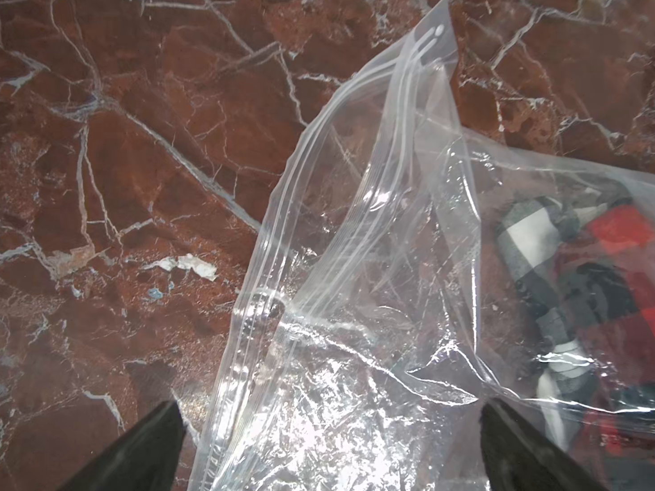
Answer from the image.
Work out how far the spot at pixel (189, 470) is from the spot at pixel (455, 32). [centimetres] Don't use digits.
Forty-three centimetres

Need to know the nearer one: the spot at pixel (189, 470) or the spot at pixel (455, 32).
The spot at pixel (189, 470)

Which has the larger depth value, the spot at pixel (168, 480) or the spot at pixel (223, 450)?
The spot at pixel (223, 450)

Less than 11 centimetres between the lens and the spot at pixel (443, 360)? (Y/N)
N

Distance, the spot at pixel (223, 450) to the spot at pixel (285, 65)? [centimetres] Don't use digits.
Thirty centimetres

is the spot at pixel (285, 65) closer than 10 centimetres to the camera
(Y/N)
N

